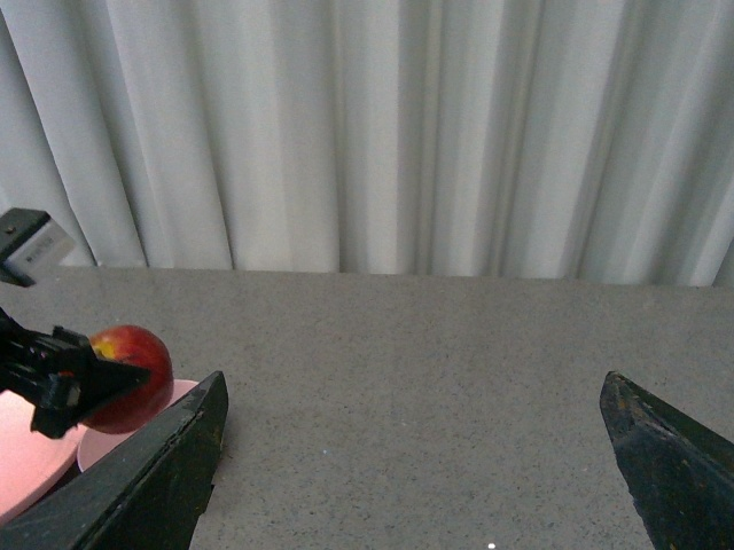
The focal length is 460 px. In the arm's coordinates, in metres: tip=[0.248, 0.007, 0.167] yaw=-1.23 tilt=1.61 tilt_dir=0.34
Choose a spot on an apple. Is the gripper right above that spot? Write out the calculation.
Apple: pixel (131, 344)
Spot straight below the gripper: below the image
Gap right in the image ≈ -0.191 m
Gap up in the image ≈ 0.204 m
Image right, in the arm's axes = (cos(yaw), sin(yaw)) = (cos(-1.23), sin(-1.23)) = (0.334, -0.942)
Image up, in the arm's axes = (-sin(yaw), cos(yaw)) = (0.942, 0.334)
Move = gap right · image right + gap up · image up = -0.191 · (0.334, -0.942) + 0.204 · (0.942, 0.334) = (0.128, 0.248) m
New position = tip + move = (0.248, 0.007) + (0.128, 0.248) = (0.376, 0.255) m
Length of the move = √(0.128² + 0.248²) = 0.279 m
Lined up (within 0.02 m)? 0.279 ≥ 0.02, so no
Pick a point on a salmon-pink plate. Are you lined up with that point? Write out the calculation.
Salmon-pink plate: pixel (98, 444)
Spot straight below the gripper: below the image
Gap right in the image ≈ -0.251 m
Gap up in the image ≈ 0.207 m
Image right, in the arm's axes = (cos(yaw), sin(yaw)) = (cos(-1.23), sin(-1.23)) = (0.334, -0.942)
Image up, in the arm's axes = (-sin(yaw), cos(yaw)) = (0.942, 0.334)
Move = gap right · image right + gap up · image up = -0.251 · (0.334, -0.942) + 0.207 · (0.942, 0.334) = (0.111, 0.306) m
New position = tip + move = (0.248, 0.007) + (0.111, 0.306) = (0.359, 0.313) m
Length of the move = √(0.111² + 0.306²) = 0.326 m
Lined up (within 0.02 m)? 0.326 ≥ 0.02, so no
